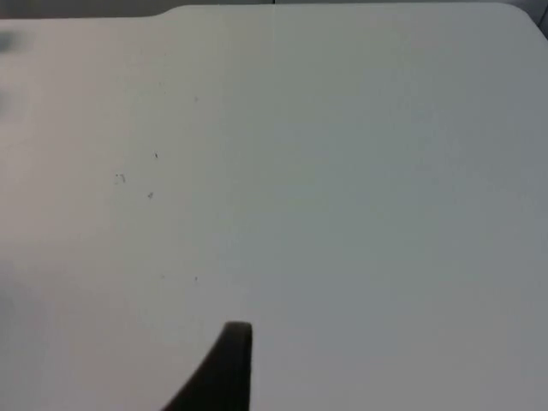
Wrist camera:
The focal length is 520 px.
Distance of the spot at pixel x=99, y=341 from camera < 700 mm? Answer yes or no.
yes
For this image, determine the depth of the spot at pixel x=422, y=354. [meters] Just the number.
0.400
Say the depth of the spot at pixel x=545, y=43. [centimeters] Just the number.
68.4
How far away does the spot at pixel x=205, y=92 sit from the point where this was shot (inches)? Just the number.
23.5
